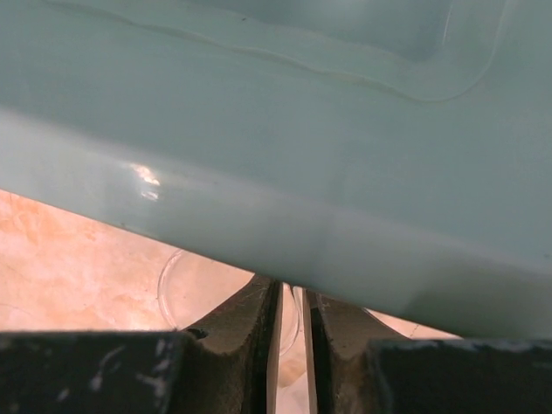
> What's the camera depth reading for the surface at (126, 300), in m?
~0.253 metres.
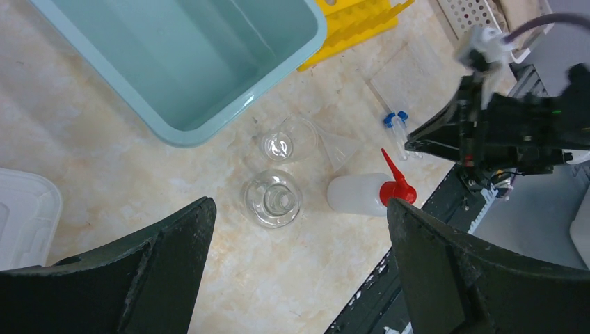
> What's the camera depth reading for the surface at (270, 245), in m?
~0.428 metres.
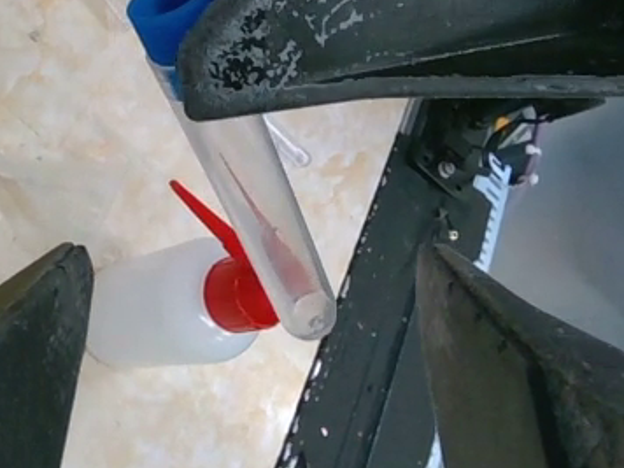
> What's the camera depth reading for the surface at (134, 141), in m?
~0.452 metres.
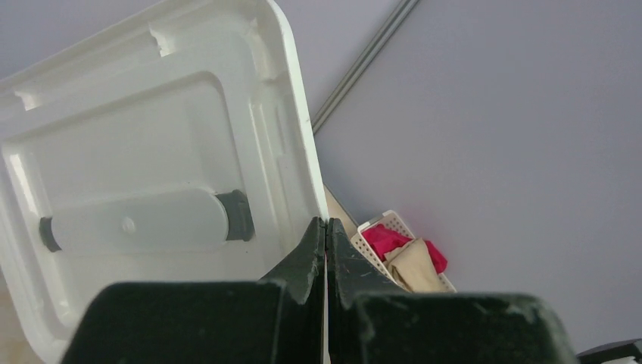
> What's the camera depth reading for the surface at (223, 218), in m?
~0.178 metres.
